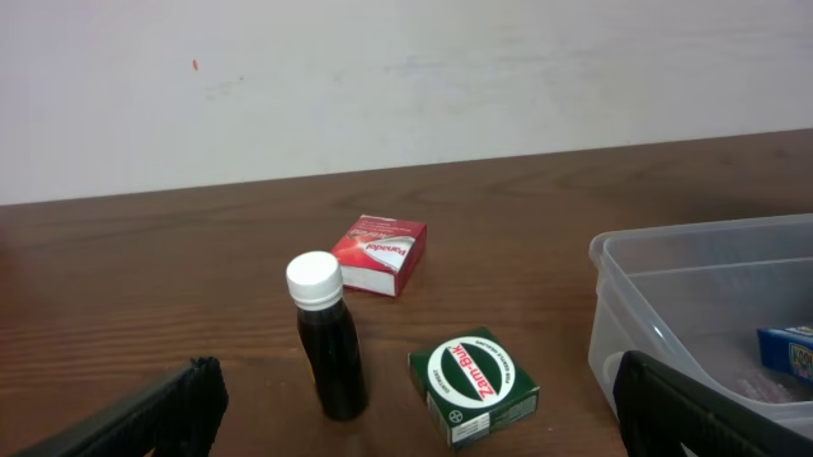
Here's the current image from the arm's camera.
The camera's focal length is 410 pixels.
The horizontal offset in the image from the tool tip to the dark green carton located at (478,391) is 1.6 inches to the right.
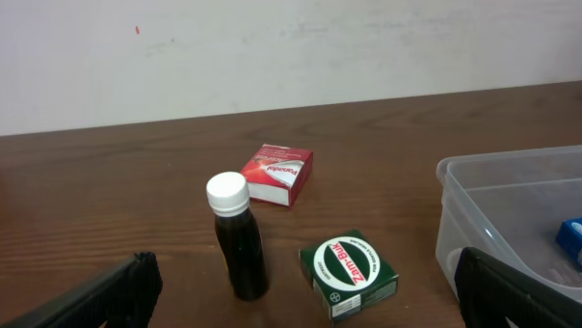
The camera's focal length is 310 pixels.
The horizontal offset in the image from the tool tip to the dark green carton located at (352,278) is 1.6 inches to the right.
